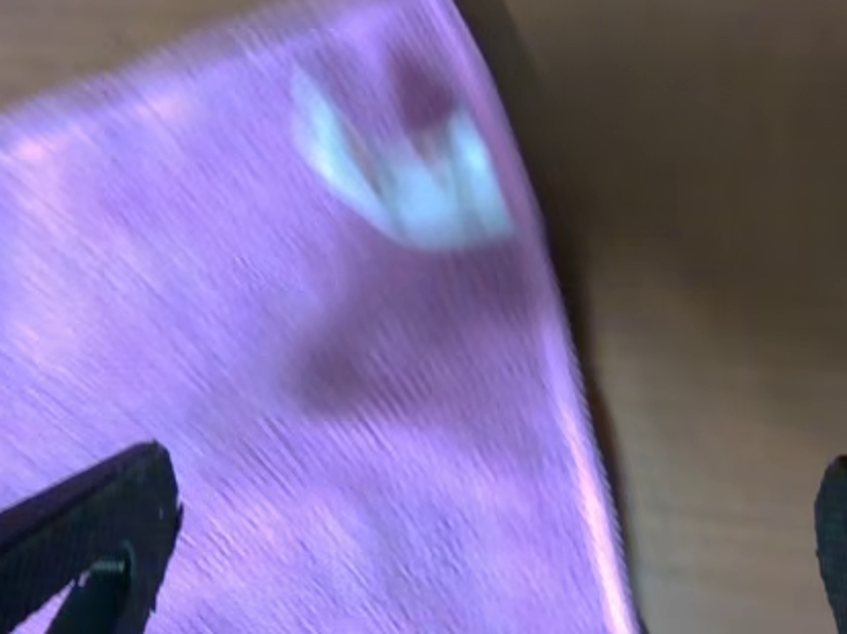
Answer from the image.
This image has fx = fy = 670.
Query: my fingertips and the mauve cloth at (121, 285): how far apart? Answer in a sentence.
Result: Distance is 9.2 cm.
